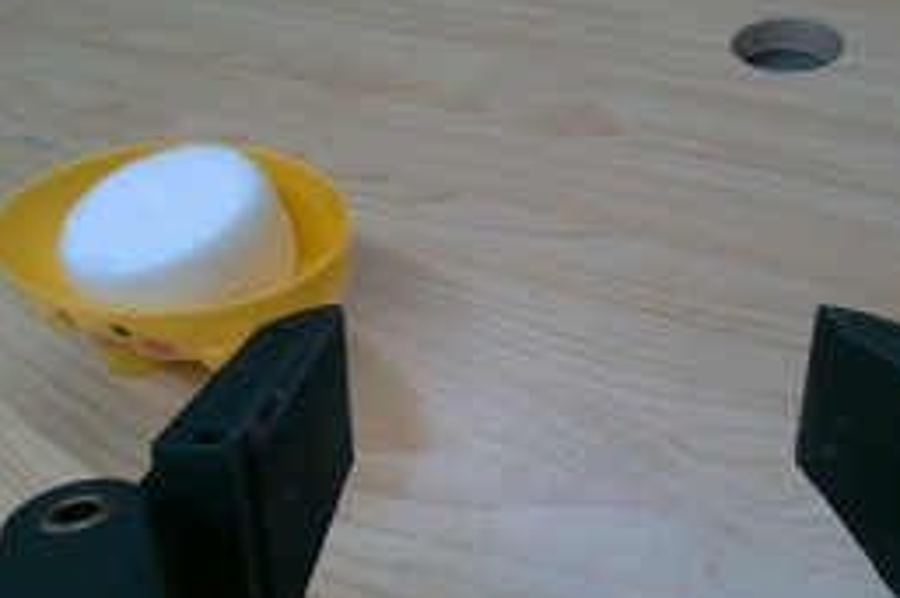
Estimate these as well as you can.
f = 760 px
Teleop here, how wide is the round white soap bar near x=176, y=236 so I can set the jaws?
a: 4.1 cm
b: 6.3 cm
c: 15.0 cm
d: 9.7 cm
b
